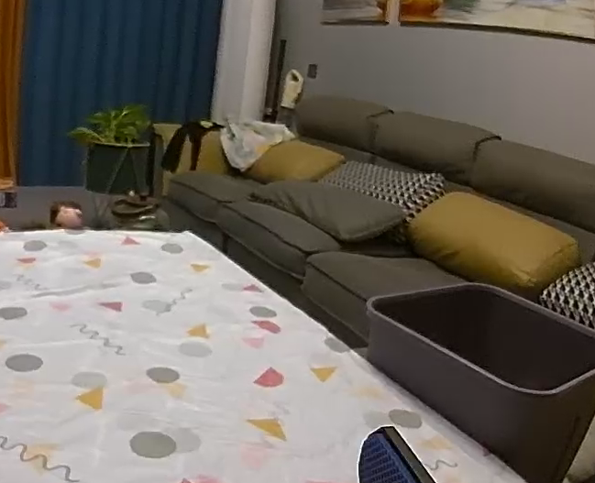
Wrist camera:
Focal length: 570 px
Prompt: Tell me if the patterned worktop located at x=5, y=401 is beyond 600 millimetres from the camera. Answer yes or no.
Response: no

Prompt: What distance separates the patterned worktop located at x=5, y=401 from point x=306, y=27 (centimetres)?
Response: 352.3

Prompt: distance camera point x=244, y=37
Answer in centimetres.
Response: 344.3

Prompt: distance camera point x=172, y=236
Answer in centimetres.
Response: 85.3

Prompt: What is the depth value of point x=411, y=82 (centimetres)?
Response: 283.5

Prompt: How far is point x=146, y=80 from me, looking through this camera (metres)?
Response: 3.458

